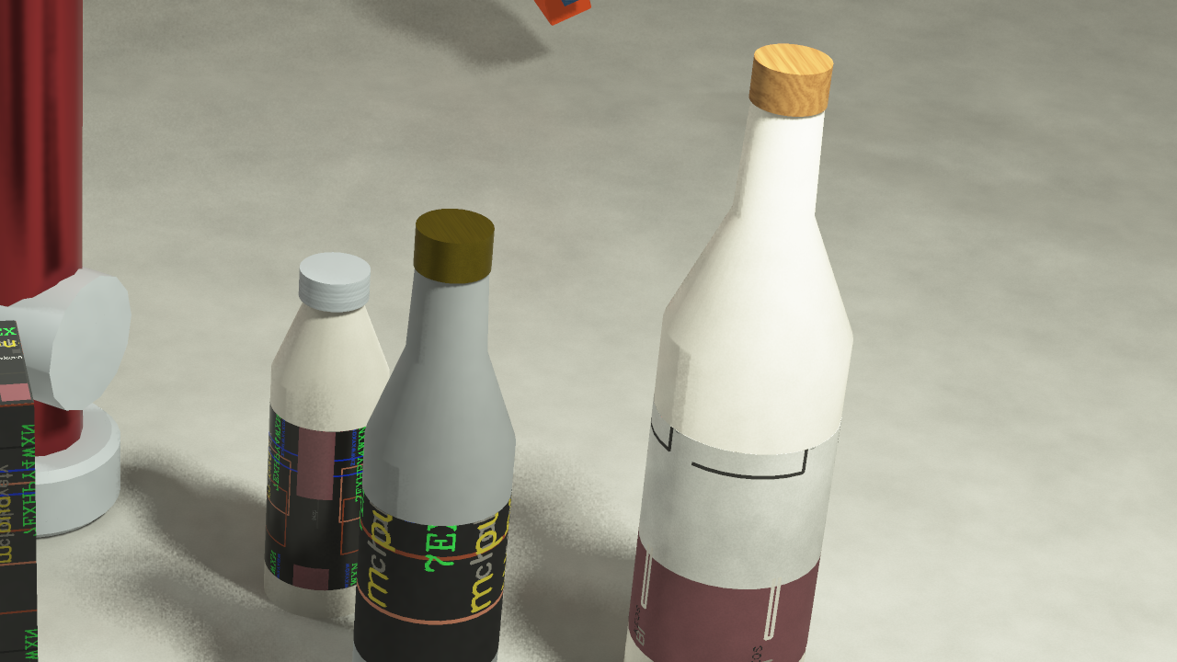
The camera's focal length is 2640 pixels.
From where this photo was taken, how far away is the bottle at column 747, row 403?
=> 101.9 cm
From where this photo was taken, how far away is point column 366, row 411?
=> 112.5 cm
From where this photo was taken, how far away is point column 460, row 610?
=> 105.2 cm
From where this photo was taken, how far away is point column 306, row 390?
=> 111.5 cm
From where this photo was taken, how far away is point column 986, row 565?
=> 125.3 cm
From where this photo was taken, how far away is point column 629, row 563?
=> 122.8 cm
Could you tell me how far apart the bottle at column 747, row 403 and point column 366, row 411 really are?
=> 18.8 cm
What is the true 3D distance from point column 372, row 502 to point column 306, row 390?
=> 9.3 cm
